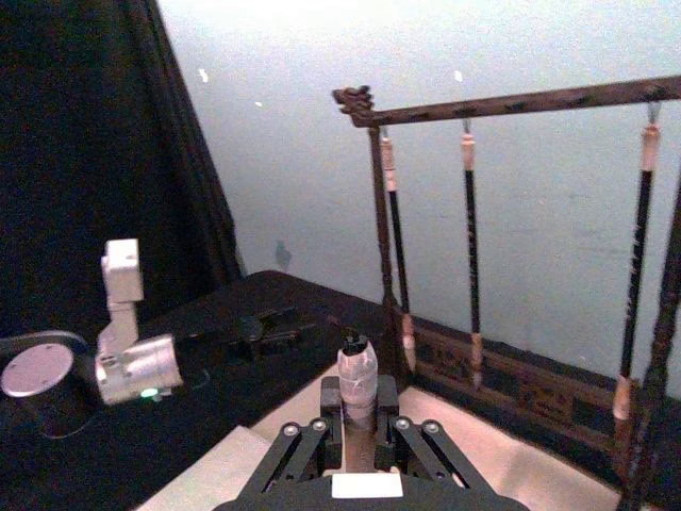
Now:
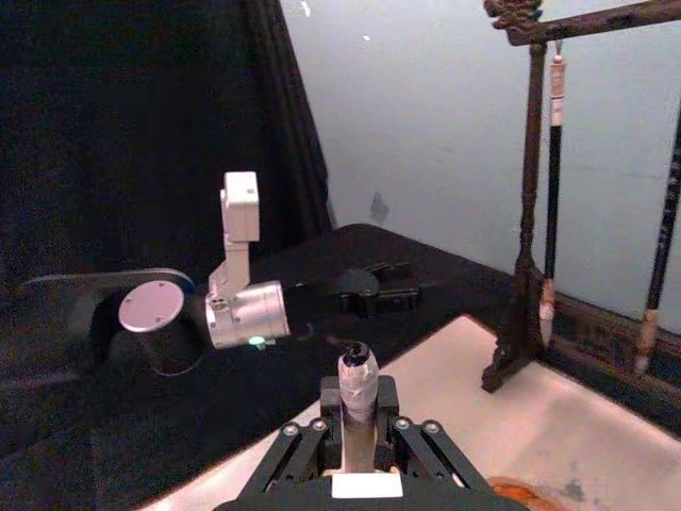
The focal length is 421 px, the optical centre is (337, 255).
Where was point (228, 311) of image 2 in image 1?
[119, 367]
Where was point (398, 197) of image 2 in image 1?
[298, 245]
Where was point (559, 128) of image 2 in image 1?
[394, 192]
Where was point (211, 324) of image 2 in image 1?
[101, 381]
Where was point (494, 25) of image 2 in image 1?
[341, 110]
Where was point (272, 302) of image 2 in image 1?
[164, 355]
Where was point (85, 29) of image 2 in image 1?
out of view
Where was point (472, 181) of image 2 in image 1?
[358, 229]
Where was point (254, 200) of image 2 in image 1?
[134, 265]
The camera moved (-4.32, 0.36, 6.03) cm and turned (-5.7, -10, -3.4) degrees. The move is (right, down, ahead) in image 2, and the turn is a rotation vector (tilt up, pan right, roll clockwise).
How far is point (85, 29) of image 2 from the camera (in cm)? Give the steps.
In image 1: out of view, so can't triangulate
Estimated depth: about 74.2 cm
